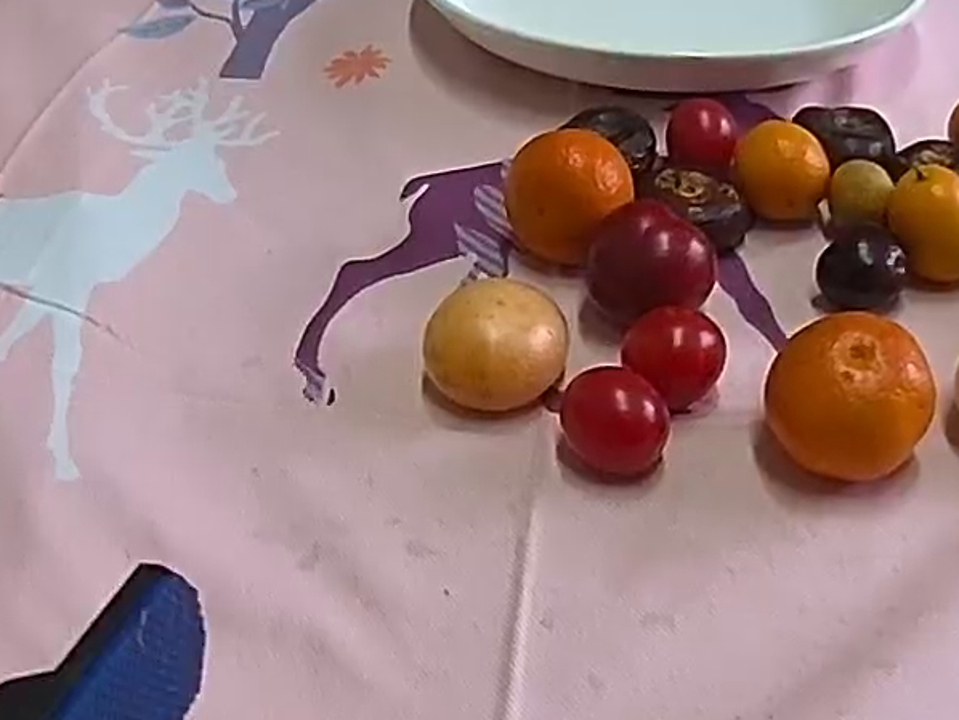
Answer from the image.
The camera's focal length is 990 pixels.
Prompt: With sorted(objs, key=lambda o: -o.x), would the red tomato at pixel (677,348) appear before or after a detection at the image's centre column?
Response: before

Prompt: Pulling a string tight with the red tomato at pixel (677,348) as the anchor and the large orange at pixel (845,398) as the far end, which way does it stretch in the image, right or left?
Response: right

